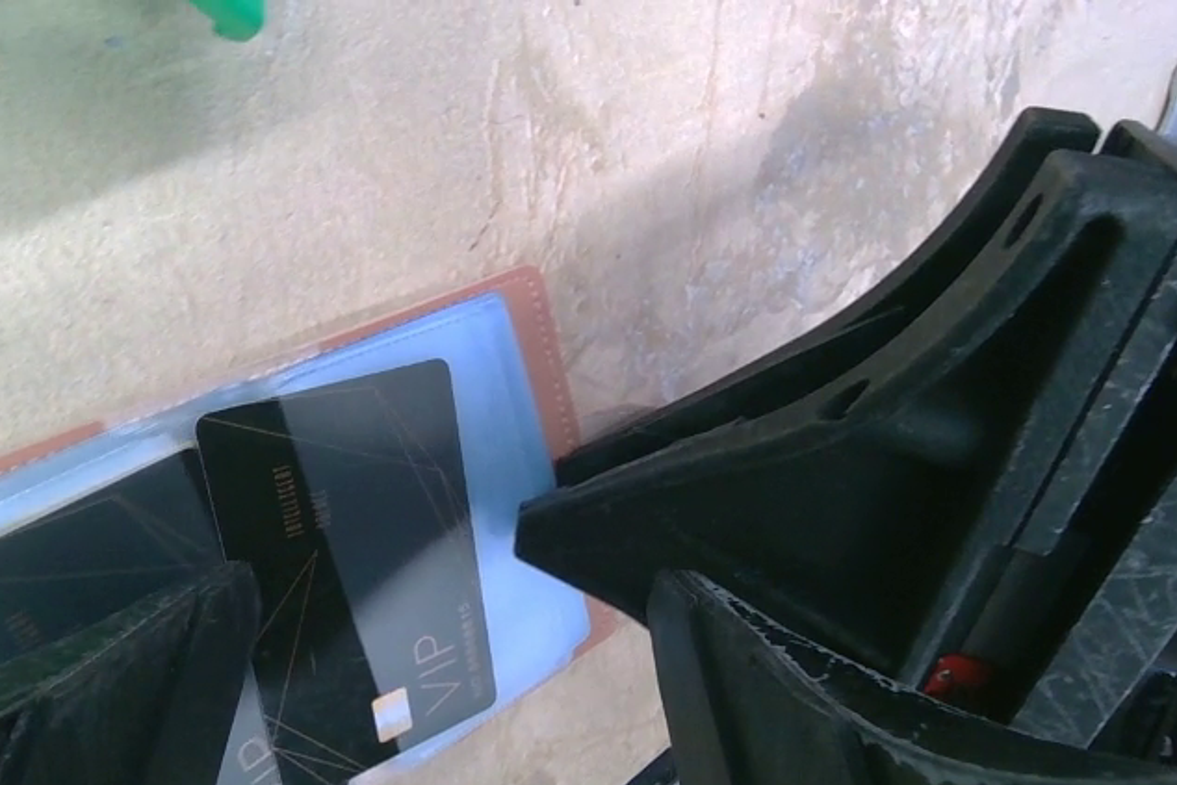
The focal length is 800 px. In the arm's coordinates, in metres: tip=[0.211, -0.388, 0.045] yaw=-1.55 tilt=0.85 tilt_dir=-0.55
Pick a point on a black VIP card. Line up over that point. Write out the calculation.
Black VIP card: at (333, 459)
Going straight down, the gripper lands at: (381, 545)
Error right in the picture ≈ -0.011 m
Error up in the picture ≈ 0.020 m
Picture right, in the arm's axes = (cos(yaw), sin(yaw)) = (cos(-1.55), sin(-1.55)) = (0.021, -1.000)
Picture up, in the arm's axes = (-sin(yaw), cos(yaw)) = (1.000, 0.021)
Move = error right × picture right + error up × picture up = -0.011 × (0.021, -1.000) + 0.020 × (1.000, 0.021) = (0.020, 0.011) m
Goal = tip + move = (0.211, -0.388) + (0.020, 0.011) = (0.231, -0.377) m
Distance to move = √(0.020² + 0.011²) = 0.023 m
Already lined up (within 0.02 m)? 0.023 ≥ 0.02, so no
